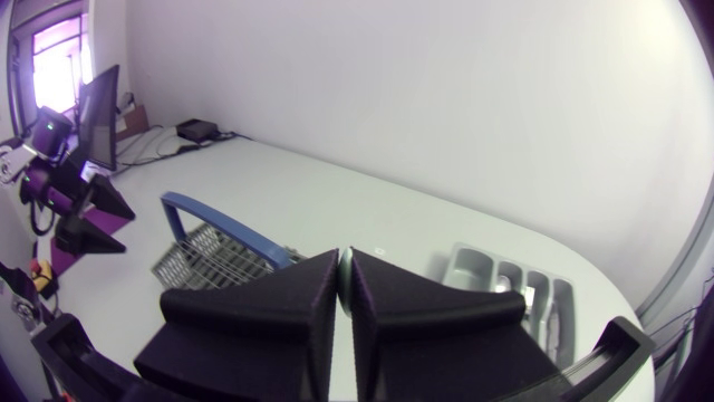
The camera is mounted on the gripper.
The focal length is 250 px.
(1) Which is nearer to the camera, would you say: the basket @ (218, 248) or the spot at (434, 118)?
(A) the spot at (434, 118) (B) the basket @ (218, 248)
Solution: (B)
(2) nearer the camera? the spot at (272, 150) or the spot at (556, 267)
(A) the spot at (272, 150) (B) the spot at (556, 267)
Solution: (B)
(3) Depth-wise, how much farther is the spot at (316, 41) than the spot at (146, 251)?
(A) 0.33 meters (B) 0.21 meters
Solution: (B)
